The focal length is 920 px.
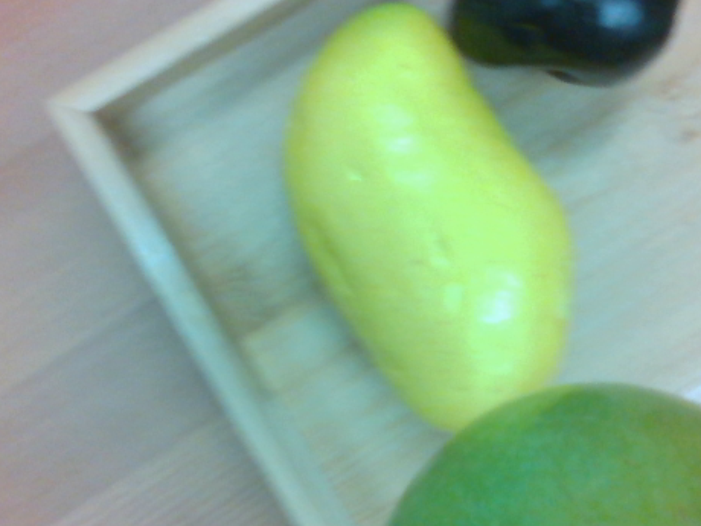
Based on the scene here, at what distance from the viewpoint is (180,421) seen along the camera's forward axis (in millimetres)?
280

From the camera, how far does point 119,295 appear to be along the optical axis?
10.97 inches

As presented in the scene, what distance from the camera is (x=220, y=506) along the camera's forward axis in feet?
0.924

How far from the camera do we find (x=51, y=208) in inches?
10.92
